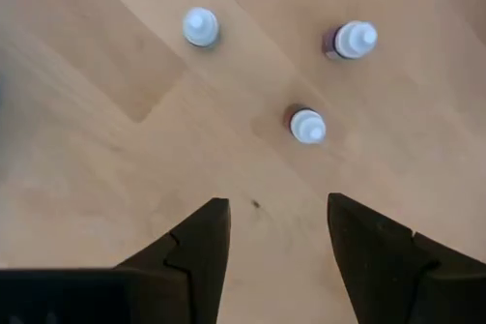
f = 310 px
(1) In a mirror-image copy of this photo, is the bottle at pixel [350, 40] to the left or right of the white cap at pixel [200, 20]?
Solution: left
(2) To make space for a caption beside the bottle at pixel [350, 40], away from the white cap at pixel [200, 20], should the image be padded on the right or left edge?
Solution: right
